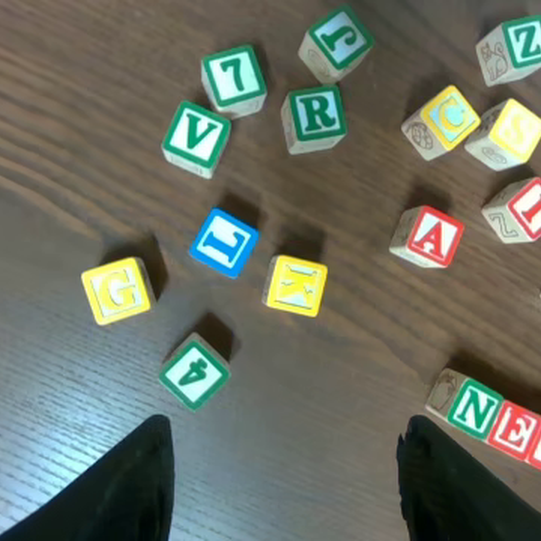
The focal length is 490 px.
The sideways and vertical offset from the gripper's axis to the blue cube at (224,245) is 3.2 centimeters left and 3.5 centimeters down.
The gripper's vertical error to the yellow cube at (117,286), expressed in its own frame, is 5.1 centimeters down.
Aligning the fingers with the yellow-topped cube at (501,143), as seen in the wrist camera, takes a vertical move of 1.2 centimeters up.
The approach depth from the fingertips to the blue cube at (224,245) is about 17.9 centimeters.
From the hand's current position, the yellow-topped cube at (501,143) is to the right.
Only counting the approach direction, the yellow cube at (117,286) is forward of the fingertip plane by 16.1 centimeters.
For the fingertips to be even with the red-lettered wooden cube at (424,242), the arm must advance 19.7 centimeters.
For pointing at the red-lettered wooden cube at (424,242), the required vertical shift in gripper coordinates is down.
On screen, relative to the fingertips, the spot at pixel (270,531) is lower.
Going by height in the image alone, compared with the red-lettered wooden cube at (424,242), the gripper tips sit lower.
